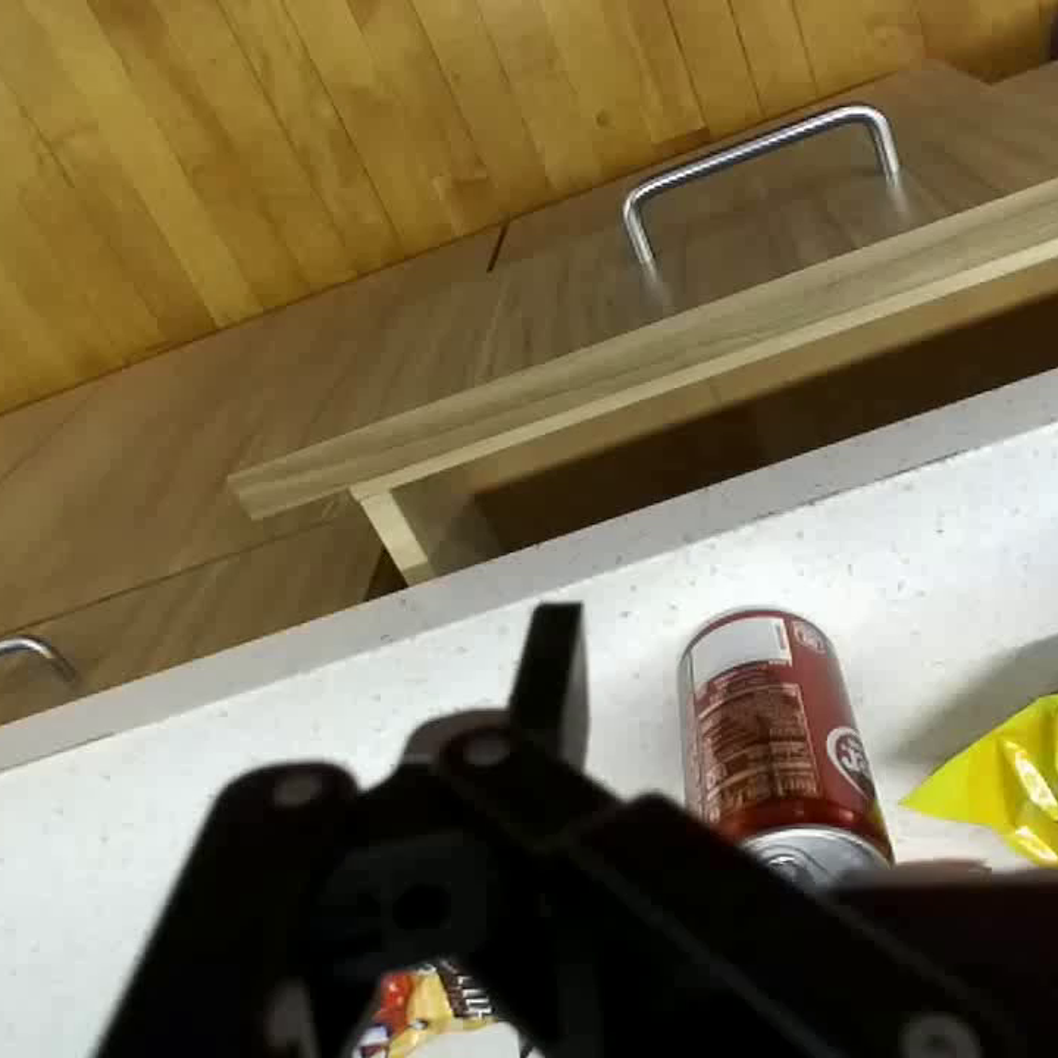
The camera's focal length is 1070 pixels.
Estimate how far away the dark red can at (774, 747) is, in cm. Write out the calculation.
Actual span ≈ 5.3 cm
Edge pixels: (684, 772), (856, 726)
Span in pixels = √((856 − 684)² + (772 − 726)²) = 178 px
Distance from the camera = focal length × actual span ÷ span in pixels = 1070 × 5.3 ÷ 178 = 31.9 cm
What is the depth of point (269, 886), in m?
0.092
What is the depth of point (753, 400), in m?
0.497
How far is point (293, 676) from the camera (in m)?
0.376
